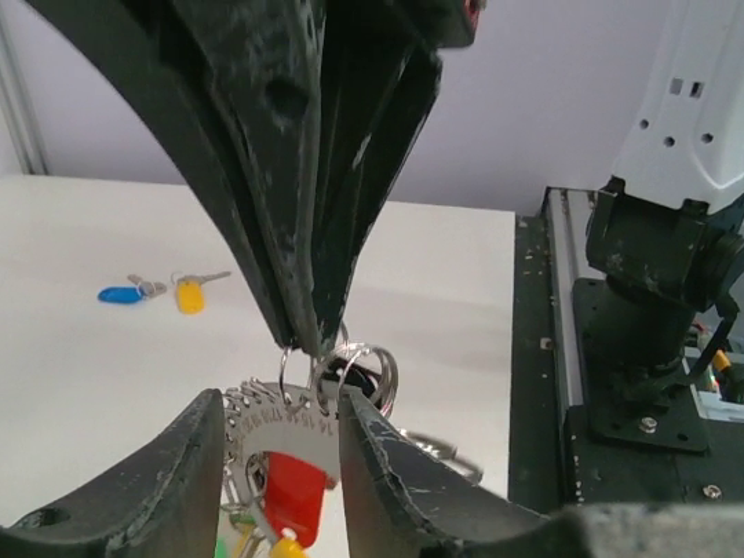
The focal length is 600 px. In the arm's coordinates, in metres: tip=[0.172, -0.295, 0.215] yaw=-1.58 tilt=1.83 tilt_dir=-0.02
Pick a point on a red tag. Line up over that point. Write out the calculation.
Red tag: at (294, 492)
Spot straight below the gripper: (280, 404)
Error right in the picture ~ 0.001 m
Error up in the picture ~ 0.018 m, ignoring height (the point only appears below the landing spot because of the viewpoint)
Picture right, in the arm's axes = (cos(yaw), sin(yaw)) = (cos(-1.58), sin(-1.58)) = (-0.009, -1.000)
Picture up, in the arm's axes = (-sin(yaw), cos(yaw)) = (1.000, -0.009)
Move = error right * picture right + error up * picture up = 0.001 * (-0.009, -1.000) + 0.018 * (1.000, -0.009) = (0.018, -0.001) m
Goal = tip + move = (0.172, -0.295) + (0.018, -0.001) = (0.190, -0.296) m
Length of the move = sqrt(0.018**2 + (-0.001)**2) = 0.018 m
Lined up to begin with (within 0.02 m)? 0.018 < 0.02, so yes
